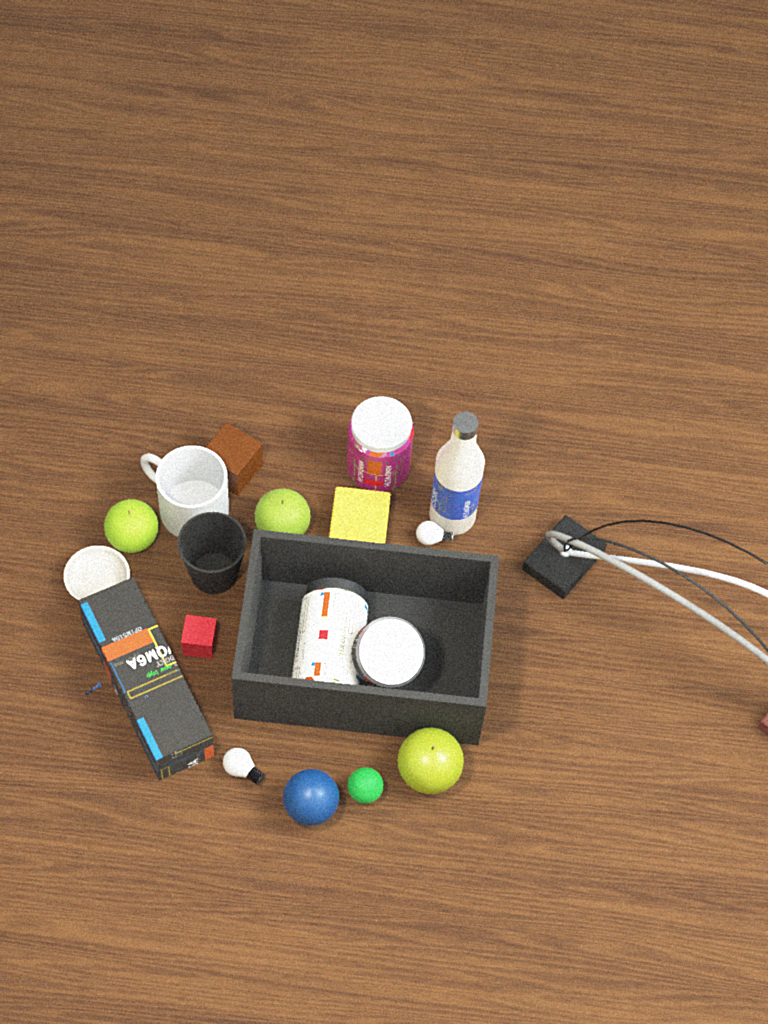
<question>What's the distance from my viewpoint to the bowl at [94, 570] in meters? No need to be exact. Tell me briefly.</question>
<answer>Measured from the camera, the bowl at [94, 570] is 2.6 metres away.</answer>
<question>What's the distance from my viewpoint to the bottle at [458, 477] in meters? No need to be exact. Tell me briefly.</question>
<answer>Measured from the camera, the bottle at [458, 477] is 2.6 metres away.</answer>
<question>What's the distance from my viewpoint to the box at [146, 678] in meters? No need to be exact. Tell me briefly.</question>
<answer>Measured from the camera, the box at [146, 678] is 2.5 metres away.</answer>
